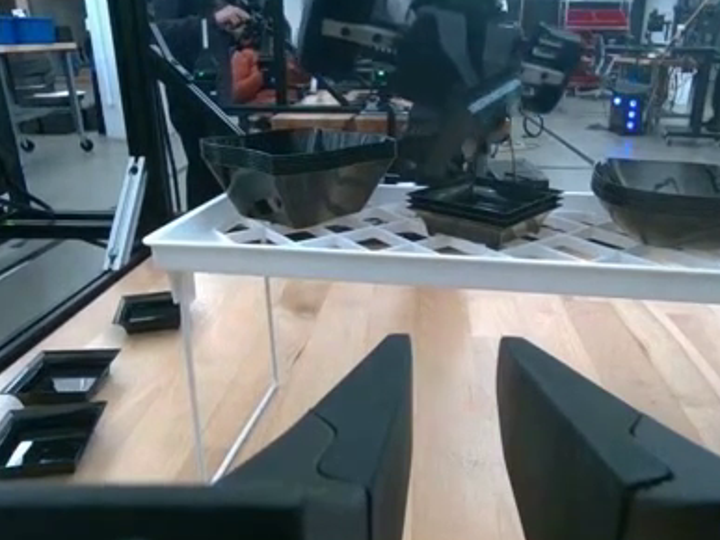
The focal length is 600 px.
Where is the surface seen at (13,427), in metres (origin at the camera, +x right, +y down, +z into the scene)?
(-0.218, 0.100, 0.395)

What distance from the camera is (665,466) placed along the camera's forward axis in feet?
0.197

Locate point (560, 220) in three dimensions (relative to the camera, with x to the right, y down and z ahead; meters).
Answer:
(0.113, -0.028, 0.333)

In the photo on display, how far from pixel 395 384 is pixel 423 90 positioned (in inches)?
12.23

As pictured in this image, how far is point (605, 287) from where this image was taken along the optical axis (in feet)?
0.844

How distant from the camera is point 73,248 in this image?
748 mm

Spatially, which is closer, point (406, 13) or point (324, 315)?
point (406, 13)

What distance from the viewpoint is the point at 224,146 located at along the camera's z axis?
0.336 meters

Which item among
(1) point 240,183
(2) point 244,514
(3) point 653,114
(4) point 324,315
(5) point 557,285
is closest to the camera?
(2) point 244,514

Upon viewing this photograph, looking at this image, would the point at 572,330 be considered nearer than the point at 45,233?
Yes

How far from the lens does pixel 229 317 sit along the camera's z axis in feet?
1.864

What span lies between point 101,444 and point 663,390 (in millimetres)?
391

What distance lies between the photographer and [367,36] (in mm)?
363

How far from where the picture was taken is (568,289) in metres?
0.261

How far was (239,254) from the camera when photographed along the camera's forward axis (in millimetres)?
294

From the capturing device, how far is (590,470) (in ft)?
0.211

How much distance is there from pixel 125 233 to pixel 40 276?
4.04 inches

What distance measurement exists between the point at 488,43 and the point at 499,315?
274mm

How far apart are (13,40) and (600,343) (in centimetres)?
397.4

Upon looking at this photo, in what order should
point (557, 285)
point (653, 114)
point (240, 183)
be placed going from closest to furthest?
point (557, 285), point (240, 183), point (653, 114)

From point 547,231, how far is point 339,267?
11.8 centimetres

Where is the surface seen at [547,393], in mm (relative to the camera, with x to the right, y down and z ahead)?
(25, 17, 79)
